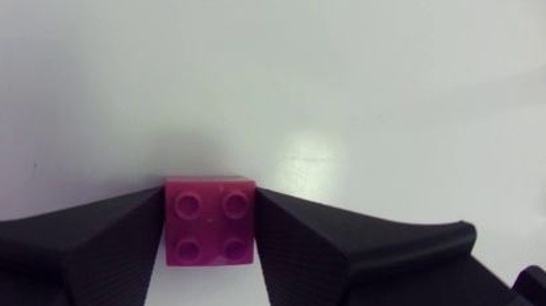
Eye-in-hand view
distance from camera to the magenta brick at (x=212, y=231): 0.123 m
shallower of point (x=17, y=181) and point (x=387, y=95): point (x=17, y=181)
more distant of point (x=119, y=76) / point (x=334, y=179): point (x=334, y=179)
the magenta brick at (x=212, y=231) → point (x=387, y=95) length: 0.108 m
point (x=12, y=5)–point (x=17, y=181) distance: 0.085 m
